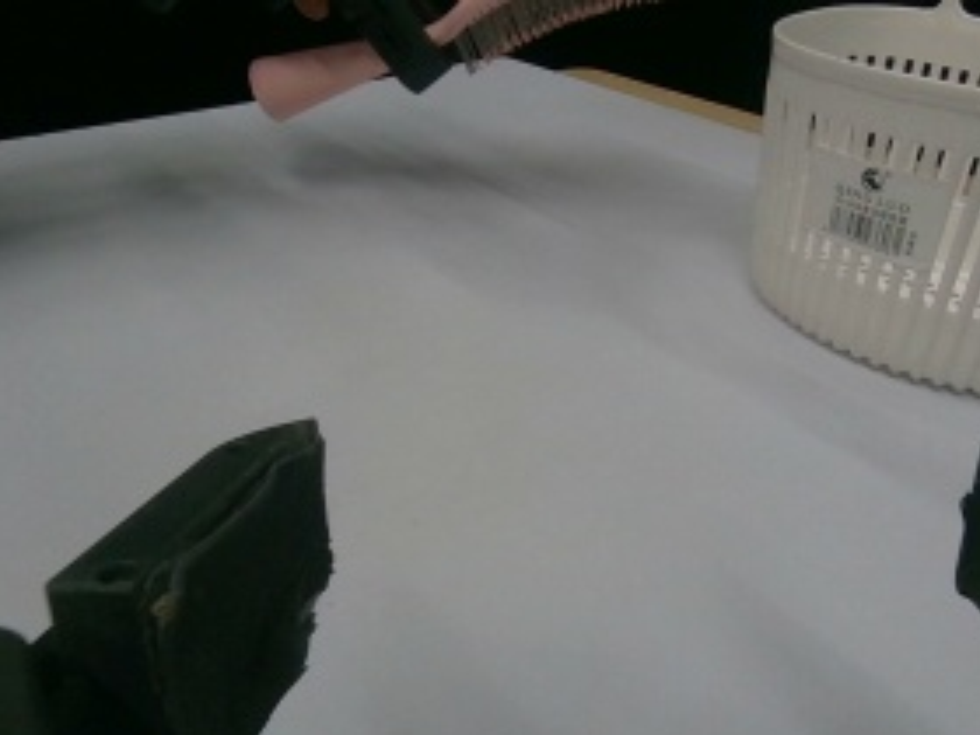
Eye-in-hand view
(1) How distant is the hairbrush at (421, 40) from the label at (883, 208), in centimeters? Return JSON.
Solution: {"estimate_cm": 22.3}
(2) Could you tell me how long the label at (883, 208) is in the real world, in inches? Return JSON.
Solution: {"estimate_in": 1.8}
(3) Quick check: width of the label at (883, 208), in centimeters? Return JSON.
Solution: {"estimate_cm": 2.6}
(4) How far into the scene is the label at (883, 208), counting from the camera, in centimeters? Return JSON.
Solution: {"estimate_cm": 24.6}
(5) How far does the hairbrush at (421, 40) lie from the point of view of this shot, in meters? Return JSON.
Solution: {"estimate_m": 0.347}
